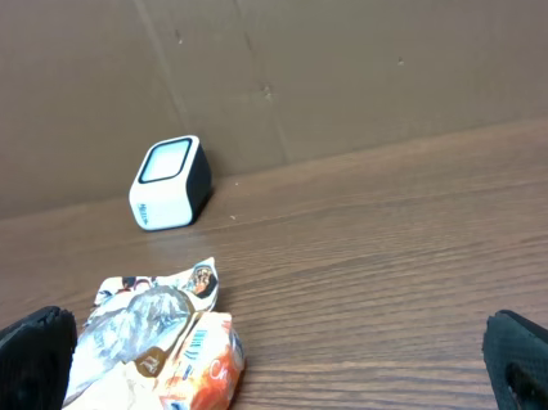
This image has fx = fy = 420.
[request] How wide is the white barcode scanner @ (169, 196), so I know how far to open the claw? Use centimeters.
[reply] About 11.7 cm.
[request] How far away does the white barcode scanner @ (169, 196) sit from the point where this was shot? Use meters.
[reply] About 0.555 m.
